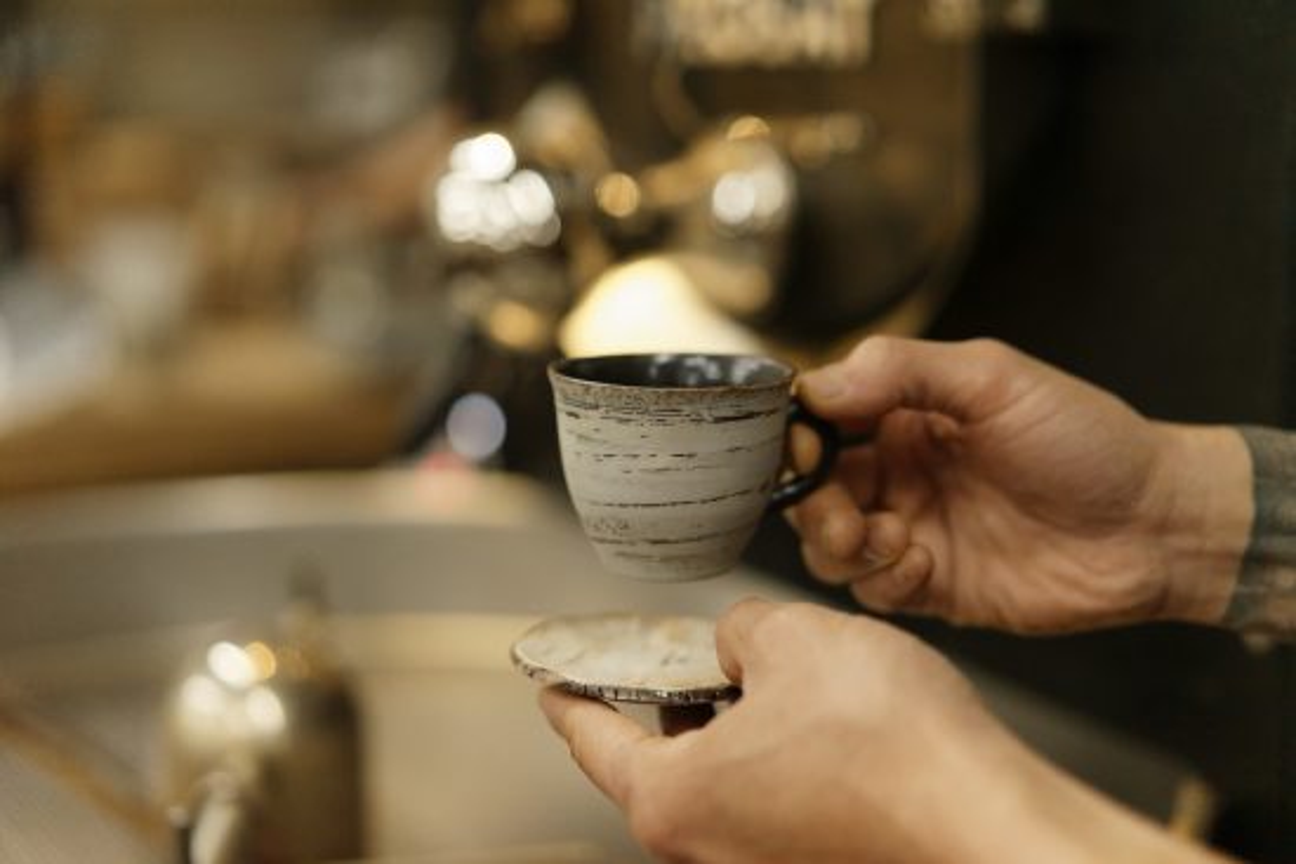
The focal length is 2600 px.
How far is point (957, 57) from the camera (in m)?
1.119
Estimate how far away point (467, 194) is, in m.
1.156
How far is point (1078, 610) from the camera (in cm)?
92.9
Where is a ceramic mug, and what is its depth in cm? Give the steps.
Pixel: (679, 455)
Endpoints: (564, 460), (835, 450)
Size in the image = √((835 − 564)² + (460 − 450)²) = 271 px
Actual size ≈ 8.2 cm
Depth = focal length × actual size ÷ size in the image = 2600 × 8.2 ÷ 271 = 78.7 cm
